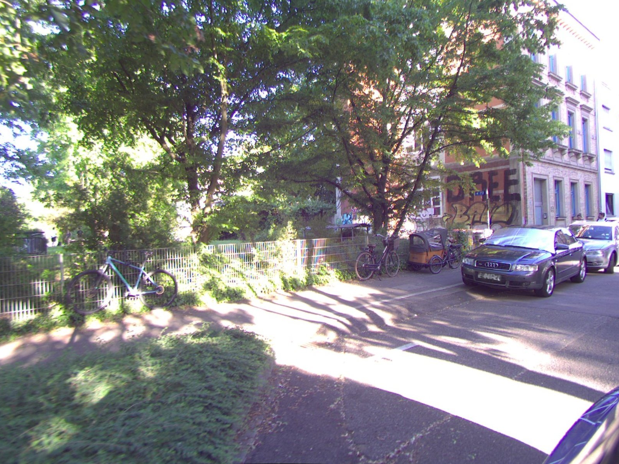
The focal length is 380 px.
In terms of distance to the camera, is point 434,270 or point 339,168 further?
point 339,168

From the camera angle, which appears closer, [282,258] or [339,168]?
[282,258]

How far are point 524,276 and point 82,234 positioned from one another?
9306 millimetres

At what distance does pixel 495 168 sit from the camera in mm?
18188

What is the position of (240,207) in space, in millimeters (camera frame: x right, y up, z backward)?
(-1927, 667, -10567)

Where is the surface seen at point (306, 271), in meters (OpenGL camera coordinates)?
(-0.10, -0.98, -9.95)

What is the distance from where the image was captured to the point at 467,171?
19155 mm

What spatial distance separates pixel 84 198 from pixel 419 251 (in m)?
8.84

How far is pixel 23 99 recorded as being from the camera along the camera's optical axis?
9.22 feet

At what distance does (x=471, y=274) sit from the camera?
8.93 metres

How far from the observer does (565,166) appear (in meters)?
20.3

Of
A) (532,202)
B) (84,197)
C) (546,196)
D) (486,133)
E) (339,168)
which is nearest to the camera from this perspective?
(84,197)

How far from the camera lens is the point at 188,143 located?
1025cm

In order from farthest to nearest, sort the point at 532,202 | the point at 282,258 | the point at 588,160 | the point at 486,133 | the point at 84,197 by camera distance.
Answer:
the point at 588,160
the point at 532,202
the point at 486,133
the point at 282,258
the point at 84,197

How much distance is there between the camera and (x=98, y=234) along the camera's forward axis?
26.0 feet

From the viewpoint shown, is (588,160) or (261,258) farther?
(588,160)

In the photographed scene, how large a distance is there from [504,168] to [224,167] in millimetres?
13315

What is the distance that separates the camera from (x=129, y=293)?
6.55 meters

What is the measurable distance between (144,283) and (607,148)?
1137 inches

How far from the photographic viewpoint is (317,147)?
536 inches

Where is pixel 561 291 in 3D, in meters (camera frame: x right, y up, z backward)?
(5.50, -1.25, -8.83)

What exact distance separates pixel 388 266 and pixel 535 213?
33.6 ft

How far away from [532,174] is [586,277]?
28.7 ft
